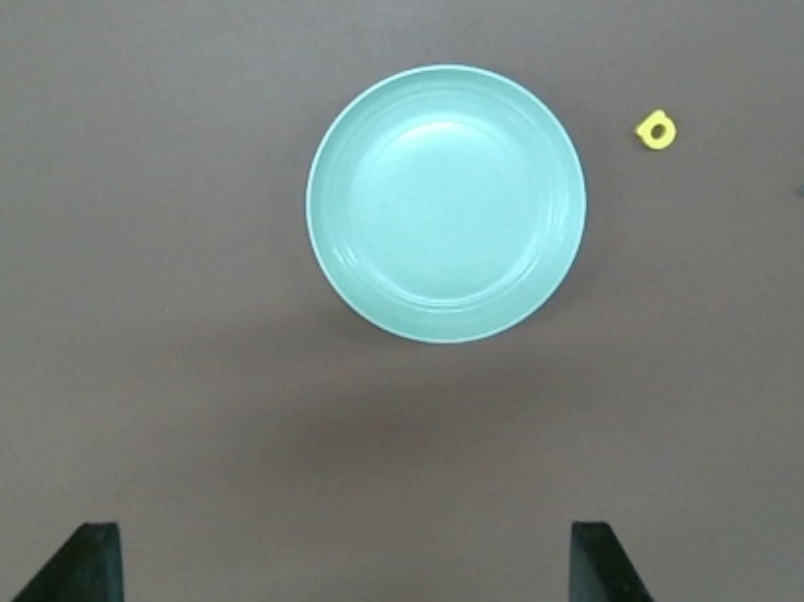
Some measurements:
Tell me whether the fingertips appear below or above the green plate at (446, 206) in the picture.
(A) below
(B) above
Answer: A
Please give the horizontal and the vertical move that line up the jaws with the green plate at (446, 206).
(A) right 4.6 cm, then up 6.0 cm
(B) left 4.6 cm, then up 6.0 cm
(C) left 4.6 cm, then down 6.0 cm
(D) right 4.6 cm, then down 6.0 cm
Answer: A
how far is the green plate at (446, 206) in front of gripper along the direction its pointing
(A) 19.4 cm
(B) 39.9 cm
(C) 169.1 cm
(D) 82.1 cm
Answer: B
